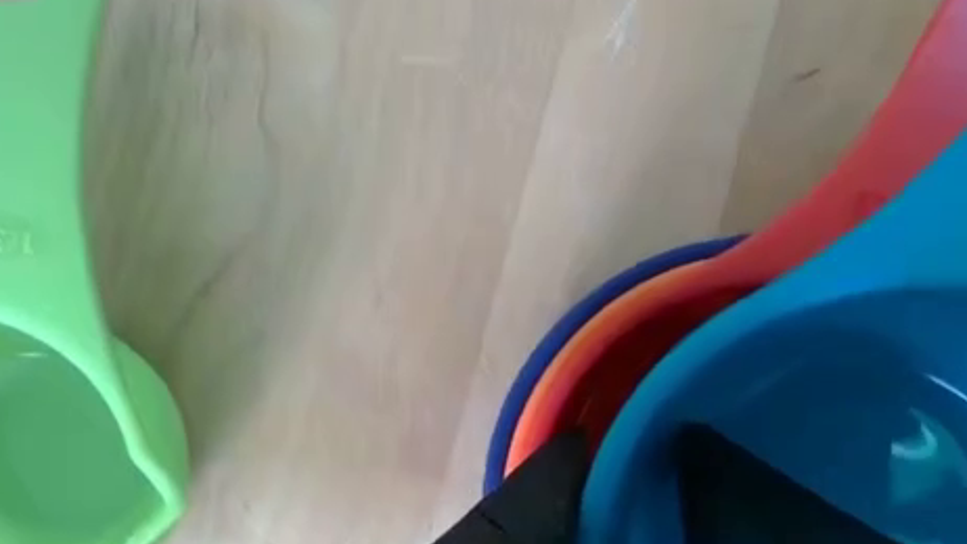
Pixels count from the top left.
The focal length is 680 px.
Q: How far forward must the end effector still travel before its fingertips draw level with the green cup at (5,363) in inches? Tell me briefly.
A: Something like 1.5 in.
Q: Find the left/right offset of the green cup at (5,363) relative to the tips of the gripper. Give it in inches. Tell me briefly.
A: 5.2 in to the left or so.
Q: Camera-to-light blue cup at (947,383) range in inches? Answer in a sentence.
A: The camera is 4.3 in from the light blue cup at (947,383).
